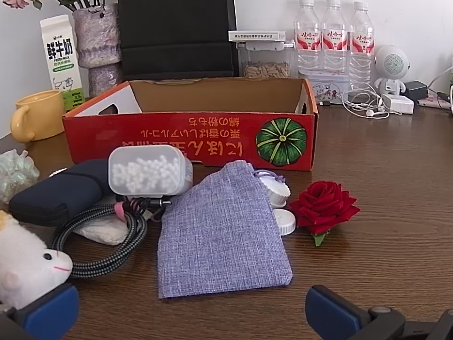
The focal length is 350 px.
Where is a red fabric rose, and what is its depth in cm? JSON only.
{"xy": [324, 205], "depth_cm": 28.3}
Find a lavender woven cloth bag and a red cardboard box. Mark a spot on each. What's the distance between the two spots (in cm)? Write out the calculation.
Lavender woven cloth bag: at (219, 242), depth ≈ 26.9 cm
Red cardboard box: at (219, 120), depth ≈ 39.2 cm
Difference across the image ≈ 12.5 cm
Depth difference = 39.2 - 26.9 = 12.3 cm
Total distance = sqrt(difference across the image^2 + depth difference^2) = sqrt(12.5^2 + 12.3^2) = 17.5 cm
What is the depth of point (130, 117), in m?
0.415
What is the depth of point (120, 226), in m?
0.316
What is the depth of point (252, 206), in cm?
29.0
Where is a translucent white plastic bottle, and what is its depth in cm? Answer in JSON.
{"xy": [334, 23], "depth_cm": 66.1}
